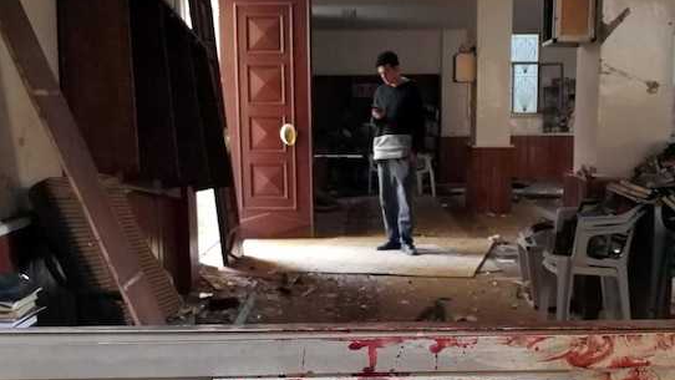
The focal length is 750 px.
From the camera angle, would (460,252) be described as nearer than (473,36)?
Yes

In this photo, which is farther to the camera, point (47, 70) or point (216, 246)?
point (216, 246)

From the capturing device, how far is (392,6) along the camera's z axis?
9.34 metres

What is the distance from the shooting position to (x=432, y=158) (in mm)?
11492

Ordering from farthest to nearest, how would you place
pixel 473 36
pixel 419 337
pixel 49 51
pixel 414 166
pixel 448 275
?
pixel 473 36
pixel 414 166
pixel 448 275
pixel 49 51
pixel 419 337

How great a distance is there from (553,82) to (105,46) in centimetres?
981

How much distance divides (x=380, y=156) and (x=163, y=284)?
3.09 m

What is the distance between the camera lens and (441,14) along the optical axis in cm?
1000

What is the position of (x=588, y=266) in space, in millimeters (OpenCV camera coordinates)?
(1226, 371, 3578)

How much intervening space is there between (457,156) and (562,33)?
7.57 metres

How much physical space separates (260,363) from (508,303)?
3431 mm

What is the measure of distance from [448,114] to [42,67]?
31.7ft

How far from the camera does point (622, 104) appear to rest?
4059 millimetres

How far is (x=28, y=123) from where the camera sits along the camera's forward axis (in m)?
2.70

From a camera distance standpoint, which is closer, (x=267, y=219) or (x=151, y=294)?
(x=151, y=294)

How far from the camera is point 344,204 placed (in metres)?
9.36

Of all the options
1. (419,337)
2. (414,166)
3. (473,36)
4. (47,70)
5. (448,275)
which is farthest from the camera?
(473,36)

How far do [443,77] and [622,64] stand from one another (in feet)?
25.6

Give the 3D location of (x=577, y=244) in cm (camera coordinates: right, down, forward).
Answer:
(117, 27, 357)

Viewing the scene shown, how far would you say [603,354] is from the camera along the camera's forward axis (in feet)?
3.54

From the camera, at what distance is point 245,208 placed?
669 centimetres

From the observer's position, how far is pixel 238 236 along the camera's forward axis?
5.89 metres

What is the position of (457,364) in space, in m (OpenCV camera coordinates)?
(0.18, 0.26, 1.09)
